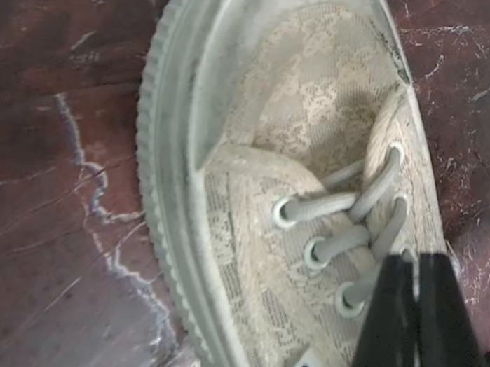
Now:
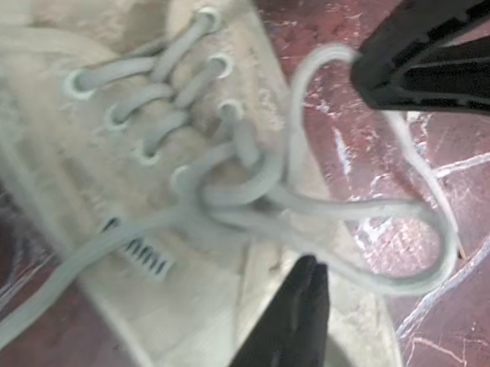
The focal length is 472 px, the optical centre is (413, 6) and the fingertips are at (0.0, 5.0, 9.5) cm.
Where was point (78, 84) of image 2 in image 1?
[284, 212]
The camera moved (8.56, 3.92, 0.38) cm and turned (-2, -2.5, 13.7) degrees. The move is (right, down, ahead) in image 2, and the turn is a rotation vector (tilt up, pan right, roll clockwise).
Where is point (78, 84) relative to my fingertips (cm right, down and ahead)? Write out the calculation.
Match in image 1: (284, 212)
Lens distortion: small
Without the rotation = (284, 212) rotated by (2, 2.5, -13.7) degrees = (357, 213)
Shift in x = 357 - 78 = 279 px
Pixels from centre = 357 - 413 = -56 px
Depth = (focal length * move right - pixels from centre * move ahead) / shift = (472 * 8.56 - (-56) * 0.38) / 279 = (4040.32 - (-21.28)) / 279 = 4061.6 / 279 = 14.6 cm
Right of the camera = (x - centre x) * depth / focal length = (78 - 413) * 14.6 / 472 = -10.4 cm
Down from the camera = (y - centre y) * depth / focal length = (84 - 6) * 14.6 / 472 = 2.4 cm
Offset = (right, down, depth) - fingertips = (-10.4, 2.4, 14.6) - (0.0, 5.0, 9.5) = (-10.4, -2.6, 5.1) cm
Would the fingertips close on that exact spot? no
